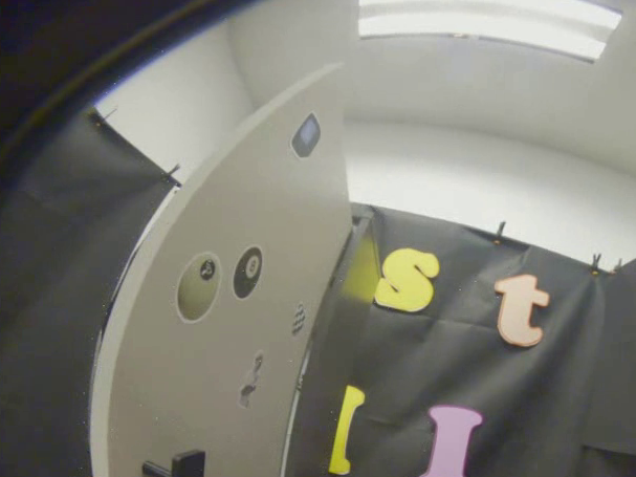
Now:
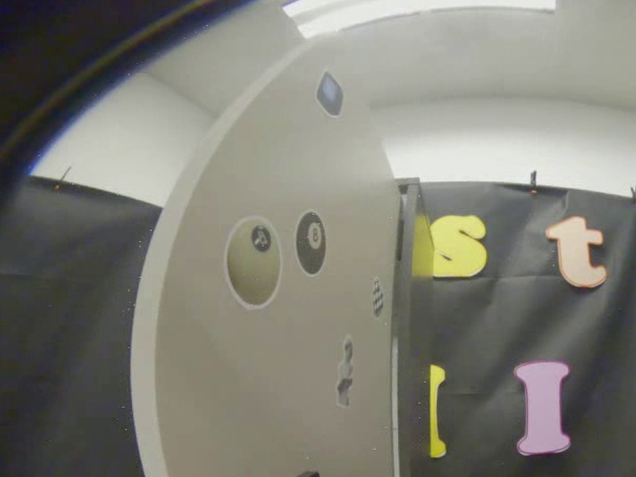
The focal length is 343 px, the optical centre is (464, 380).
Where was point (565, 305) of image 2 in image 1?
[494, 358]
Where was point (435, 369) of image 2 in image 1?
[353, 391]
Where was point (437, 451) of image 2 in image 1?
[339, 468]
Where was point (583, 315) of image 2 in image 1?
[509, 370]
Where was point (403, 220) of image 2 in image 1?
[346, 251]
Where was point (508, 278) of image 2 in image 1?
[447, 321]
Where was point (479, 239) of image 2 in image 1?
[430, 278]
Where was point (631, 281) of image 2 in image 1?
[565, 347]
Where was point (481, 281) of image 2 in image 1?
[420, 318]
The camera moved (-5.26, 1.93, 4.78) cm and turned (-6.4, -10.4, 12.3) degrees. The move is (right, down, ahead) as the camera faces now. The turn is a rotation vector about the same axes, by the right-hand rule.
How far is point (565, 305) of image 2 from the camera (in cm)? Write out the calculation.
Same point in image 1: (494, 358)
Lens distortion: too large to triangulate
Estimated depth ≈ 96.1 cm
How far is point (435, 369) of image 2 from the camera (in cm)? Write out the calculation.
Same point in image 1: (353, 391)
Lens distortion: small
Without the rotation = (353, 391) rotated by (6.4, 10.4, -12.3) degrees = (419, 369)
Shift in x = 419 − 435 = -16 px
Pixels from centre = 419 − 464 = -45 px
Depth = (focal length × move right − pixels from centre × move ahead) ÷ shift = (343 × (-5.26) − (-45) × 4.78) ÷ (-16) = (-1804.18 − (-215.1)) ÷ (-16) = -1589.08 ÷ (-16) = 99.3 cm
